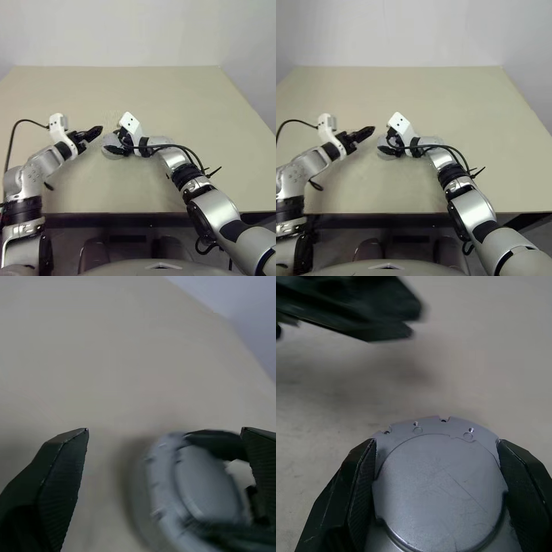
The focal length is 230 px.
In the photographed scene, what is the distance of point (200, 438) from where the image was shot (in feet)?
0.511

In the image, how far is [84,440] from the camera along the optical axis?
95 millimetres

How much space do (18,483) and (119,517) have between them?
0.082 metres

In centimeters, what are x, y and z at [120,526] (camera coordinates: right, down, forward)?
(-1.0, 6.3, 12.5)

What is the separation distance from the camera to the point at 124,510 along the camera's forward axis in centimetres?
13.3

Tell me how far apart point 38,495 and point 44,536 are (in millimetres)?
13

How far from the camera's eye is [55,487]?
6.5cm

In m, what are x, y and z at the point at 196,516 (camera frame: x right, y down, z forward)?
(0.031, 0.055, 0.120)

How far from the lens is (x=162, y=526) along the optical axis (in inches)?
4.40

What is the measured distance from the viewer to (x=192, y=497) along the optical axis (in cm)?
12.8

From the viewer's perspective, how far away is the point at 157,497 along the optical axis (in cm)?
11.7

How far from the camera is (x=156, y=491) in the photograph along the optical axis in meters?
0.119

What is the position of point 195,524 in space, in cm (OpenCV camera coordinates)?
(3.0, 5.7, 11.6)

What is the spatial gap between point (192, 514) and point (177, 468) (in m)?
0.027

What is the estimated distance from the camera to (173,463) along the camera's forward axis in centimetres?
13.7

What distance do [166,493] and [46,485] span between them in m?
0.076
